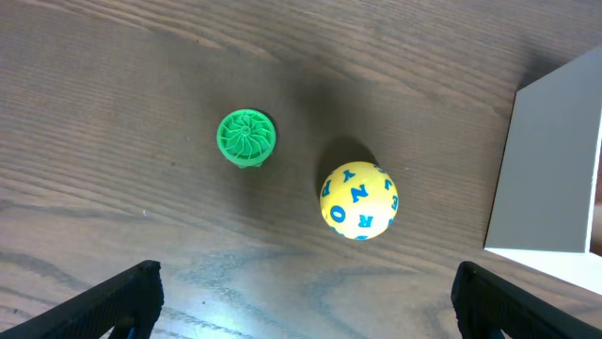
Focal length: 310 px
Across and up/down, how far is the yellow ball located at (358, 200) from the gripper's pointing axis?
right 4.3 cm and down 5.2 cm
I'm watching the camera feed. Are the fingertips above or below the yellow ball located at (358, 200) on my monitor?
below
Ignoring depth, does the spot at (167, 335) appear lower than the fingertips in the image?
yes
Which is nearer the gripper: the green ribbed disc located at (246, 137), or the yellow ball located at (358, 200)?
the yellow ball
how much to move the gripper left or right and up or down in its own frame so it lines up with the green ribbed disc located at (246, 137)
left 5.0 cm and down 2.1 cm
